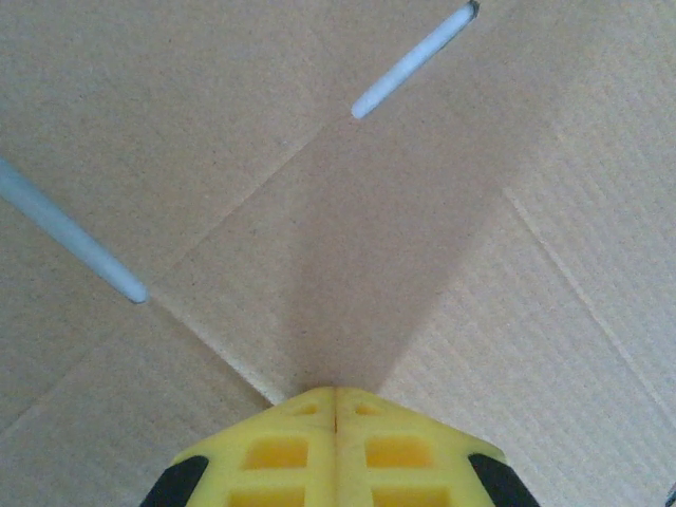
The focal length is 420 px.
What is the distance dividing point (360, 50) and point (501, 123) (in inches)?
1.47

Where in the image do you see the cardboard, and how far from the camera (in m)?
(444,265), 0.096 m

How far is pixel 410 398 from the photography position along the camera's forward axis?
0.319 ft

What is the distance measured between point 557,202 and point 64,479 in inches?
4.89

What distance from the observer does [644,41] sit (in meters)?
0.105

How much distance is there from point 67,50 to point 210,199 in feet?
0.118

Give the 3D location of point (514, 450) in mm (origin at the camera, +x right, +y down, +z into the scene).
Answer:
(47, 50, 106)

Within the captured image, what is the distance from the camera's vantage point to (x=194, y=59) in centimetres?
7.9

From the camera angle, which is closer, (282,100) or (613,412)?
(282,100)

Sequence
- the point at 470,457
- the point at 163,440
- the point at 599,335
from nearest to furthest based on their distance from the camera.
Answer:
1. the point at 470,457
2. the point at 163,440
3. the point at 599,335

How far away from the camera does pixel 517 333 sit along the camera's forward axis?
0.338ft

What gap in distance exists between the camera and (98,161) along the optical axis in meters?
0.076

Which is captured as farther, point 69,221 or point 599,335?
point 599,335

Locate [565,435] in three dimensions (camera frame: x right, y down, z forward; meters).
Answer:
(0.063, 0.048, 0.110)

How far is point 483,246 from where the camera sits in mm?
99

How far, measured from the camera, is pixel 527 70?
0.320ft

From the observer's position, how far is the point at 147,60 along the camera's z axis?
0.077 metres

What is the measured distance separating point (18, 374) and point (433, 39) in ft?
0.353
